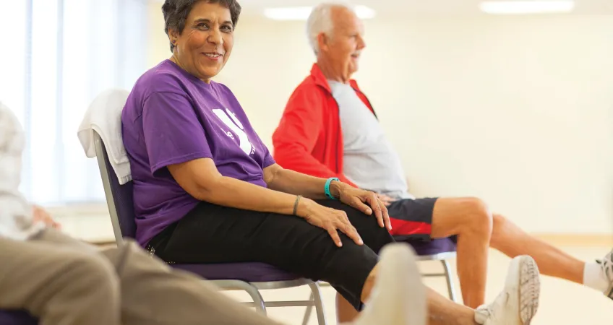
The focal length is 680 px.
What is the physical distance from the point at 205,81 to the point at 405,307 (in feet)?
3.60

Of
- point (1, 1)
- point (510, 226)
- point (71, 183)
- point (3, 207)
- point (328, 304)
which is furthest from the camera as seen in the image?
point (71, 183)

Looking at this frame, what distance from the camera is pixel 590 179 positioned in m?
7.66

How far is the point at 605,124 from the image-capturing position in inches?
300

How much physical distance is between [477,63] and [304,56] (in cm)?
203

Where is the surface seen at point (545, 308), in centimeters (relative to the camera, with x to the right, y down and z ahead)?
(128, 78, 362)

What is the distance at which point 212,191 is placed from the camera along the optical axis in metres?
1.52

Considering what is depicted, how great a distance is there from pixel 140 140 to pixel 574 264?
4.37 feet

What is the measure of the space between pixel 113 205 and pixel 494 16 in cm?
701

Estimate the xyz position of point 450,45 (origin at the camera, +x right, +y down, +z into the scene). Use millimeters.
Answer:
(1687, -1374, 7918)

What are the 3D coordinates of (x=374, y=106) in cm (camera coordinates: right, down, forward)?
(80, -66, 796)

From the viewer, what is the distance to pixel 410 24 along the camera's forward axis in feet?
26.1

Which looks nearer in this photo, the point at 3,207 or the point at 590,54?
the point at 3,207

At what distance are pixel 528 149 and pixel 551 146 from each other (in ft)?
0.85

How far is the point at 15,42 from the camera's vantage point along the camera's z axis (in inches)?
192

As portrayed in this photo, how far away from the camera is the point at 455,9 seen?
7.58 m

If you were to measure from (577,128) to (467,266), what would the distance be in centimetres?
628

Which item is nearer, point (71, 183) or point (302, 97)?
point (302, 97)

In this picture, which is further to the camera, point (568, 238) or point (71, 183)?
point (568, 238)

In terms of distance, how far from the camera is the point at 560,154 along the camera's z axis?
7707mm

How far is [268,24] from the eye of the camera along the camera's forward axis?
319 inches

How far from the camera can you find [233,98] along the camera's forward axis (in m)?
1.94

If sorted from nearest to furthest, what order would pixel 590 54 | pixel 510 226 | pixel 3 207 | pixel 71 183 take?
pixel 3 207, pixel 510 226, pixel 71 183, pixel 590 54
